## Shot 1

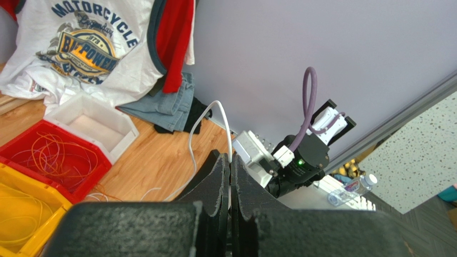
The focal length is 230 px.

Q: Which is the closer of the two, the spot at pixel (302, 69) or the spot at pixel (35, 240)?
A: The spot at pixel (35, 240)
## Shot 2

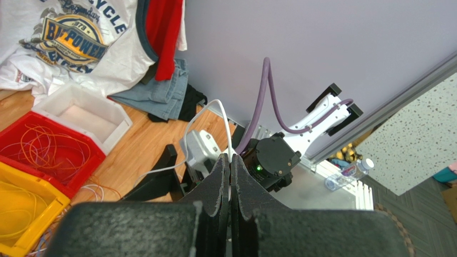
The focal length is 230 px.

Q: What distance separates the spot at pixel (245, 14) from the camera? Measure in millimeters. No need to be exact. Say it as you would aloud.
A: Six hundred thirty-one millimetres
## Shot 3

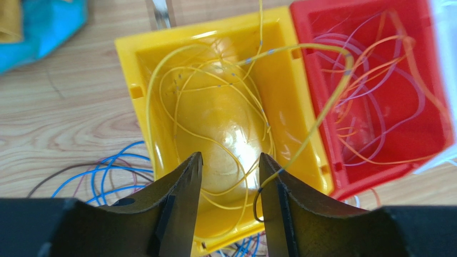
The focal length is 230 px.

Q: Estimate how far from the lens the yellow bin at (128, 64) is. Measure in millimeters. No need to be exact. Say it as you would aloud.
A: One hundred forty-two millimetres
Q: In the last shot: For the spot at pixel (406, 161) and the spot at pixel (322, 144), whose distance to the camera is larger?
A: The spot at pixel (406, 161)
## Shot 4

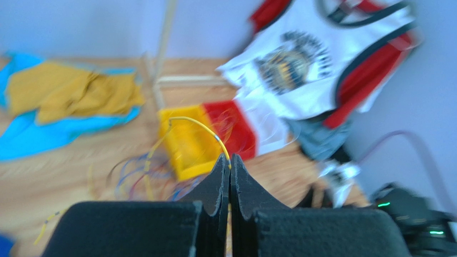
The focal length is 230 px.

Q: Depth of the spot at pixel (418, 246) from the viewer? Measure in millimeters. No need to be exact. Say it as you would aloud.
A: Three hundred fifty-one millimetres
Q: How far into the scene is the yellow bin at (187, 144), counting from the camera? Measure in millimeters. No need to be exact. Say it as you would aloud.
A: Six hundred forty-nine millimetres
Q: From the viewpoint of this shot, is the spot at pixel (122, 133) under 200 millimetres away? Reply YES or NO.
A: NO
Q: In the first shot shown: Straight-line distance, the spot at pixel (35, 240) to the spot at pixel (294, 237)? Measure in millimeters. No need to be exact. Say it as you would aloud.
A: Five hundred seventy-two millimetres
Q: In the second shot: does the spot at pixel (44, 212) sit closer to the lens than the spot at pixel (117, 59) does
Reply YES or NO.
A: YES
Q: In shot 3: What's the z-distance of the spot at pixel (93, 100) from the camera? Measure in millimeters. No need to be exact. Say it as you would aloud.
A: Two hundred eleven millimetres
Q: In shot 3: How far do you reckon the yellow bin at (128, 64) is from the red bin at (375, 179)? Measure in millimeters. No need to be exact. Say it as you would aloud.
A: Two hundred thirty-three millimetres
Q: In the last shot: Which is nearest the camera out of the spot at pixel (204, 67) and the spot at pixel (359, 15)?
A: The spot at pixel (359, 15)
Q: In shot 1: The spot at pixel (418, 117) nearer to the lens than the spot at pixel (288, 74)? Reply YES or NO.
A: NO
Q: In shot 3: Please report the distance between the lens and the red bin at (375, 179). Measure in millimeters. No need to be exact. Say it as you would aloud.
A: Two hundred twenty millimetres
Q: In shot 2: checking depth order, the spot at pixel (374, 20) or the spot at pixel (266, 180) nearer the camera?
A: The spot at pixel (266, 180)
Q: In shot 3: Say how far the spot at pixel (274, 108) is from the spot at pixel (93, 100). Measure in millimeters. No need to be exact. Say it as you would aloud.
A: One hundred sixty-seven millimetres
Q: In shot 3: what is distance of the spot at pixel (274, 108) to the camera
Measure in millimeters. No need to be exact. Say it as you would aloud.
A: Two hundred fifteen millimetres
